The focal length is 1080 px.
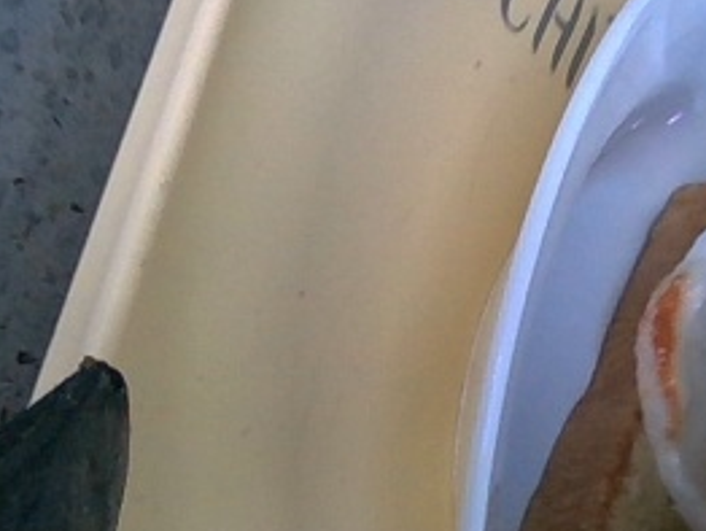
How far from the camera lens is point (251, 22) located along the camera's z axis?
151mm

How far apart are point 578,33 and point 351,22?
80 mm

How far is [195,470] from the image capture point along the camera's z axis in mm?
151

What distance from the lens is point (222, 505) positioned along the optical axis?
157 millimetres

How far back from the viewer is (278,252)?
0.528 ft

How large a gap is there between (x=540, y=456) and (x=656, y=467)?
23mm

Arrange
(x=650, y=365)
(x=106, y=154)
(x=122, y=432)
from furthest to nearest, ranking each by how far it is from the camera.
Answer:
(x=650, y=365) > (x=106, y=154) > (x=122, y=432)

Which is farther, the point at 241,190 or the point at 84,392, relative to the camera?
the point at 241,190

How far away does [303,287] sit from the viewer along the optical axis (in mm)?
167

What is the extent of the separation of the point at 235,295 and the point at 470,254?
6.0 cm

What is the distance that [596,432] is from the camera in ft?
0.711

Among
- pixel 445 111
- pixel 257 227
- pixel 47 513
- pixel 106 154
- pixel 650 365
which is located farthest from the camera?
pixel 650 365

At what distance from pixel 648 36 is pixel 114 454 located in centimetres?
12.4

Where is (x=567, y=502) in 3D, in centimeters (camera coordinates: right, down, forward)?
(4.2, 4.6, 21.1)

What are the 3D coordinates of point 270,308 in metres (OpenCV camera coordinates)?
(-0.012, 0.006, 0.161)

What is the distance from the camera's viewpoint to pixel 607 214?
228 millimetres

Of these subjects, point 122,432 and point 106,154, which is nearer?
point 122,432

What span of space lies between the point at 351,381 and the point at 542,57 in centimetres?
8.4

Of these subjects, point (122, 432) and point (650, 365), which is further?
point (650, 365)

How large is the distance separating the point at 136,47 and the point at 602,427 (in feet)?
0.414

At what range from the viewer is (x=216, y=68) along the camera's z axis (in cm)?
14.6

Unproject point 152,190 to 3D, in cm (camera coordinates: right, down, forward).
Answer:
(-2.6, -1.0, 14.1)

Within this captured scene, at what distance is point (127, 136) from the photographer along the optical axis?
139 millimetres
